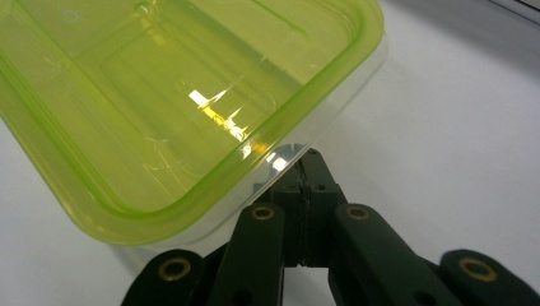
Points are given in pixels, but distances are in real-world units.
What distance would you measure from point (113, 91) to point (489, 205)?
186 millimetres

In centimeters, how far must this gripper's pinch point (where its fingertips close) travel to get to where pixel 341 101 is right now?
4.5

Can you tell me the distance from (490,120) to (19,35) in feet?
0.875

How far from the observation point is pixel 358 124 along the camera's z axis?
136mm

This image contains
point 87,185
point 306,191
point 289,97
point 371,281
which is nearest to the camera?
point 371,281

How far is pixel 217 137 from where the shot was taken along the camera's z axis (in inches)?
4.98

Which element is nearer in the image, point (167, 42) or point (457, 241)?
point (457, 241)

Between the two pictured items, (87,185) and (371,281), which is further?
(87,185)

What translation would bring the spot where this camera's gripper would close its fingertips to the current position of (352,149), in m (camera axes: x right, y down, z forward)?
(0.030, -0.008, 0.019)

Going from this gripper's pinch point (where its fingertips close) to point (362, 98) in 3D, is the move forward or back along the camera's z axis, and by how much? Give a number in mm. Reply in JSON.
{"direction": "forward", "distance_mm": 28}

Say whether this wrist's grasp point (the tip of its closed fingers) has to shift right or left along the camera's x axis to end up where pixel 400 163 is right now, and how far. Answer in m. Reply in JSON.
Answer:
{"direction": "right", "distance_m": 0.052}

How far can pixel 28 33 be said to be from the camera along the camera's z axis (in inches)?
6.57

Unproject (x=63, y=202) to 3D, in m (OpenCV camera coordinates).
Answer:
(-0.081, 0.019, 0.108)

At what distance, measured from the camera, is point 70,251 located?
0.117m

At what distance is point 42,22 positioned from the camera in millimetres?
170

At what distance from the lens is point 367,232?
63 mm

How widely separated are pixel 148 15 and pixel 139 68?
0.042m

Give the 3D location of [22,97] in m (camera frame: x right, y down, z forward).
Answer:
(-0.128, -0.029, 0.143)

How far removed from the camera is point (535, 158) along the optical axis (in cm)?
12.6

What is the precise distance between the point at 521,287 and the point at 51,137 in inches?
6.61

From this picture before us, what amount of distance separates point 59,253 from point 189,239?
0.066 metres

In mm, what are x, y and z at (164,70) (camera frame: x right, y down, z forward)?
(-57, -45, 151)

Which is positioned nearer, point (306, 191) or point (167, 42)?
point (306, 191)

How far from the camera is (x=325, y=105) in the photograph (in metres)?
0.131

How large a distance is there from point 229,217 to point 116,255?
0.043m

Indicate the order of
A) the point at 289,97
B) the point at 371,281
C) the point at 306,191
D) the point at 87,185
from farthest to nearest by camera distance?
the point at 289,97, the point at 87,185, the point at 306,191, the point at 371,281

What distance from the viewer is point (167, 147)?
4.87 inches
